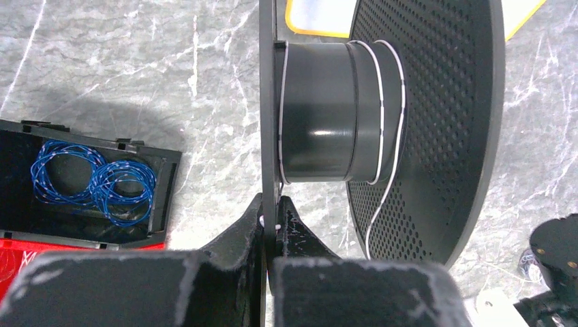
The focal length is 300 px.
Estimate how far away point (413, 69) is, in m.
0.130
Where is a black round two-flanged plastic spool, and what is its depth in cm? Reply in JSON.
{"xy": [442, 33], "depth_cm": 11.2}
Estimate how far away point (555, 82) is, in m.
0.529
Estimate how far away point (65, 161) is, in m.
0.371
